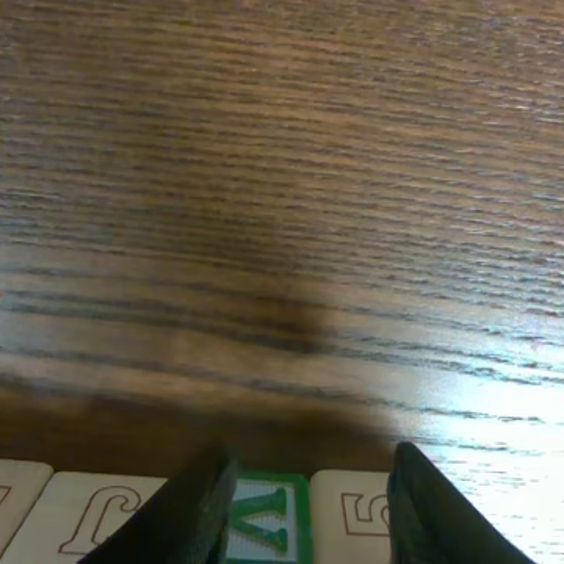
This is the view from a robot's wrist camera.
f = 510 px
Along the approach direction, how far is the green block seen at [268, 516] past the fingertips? Roughly 0.007 metres
